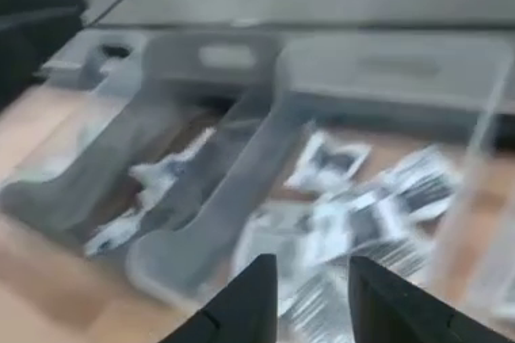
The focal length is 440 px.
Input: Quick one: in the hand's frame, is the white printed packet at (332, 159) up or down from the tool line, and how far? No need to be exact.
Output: 29 mm down.
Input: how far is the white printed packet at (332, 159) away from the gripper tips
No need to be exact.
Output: Approx. 211 mm.
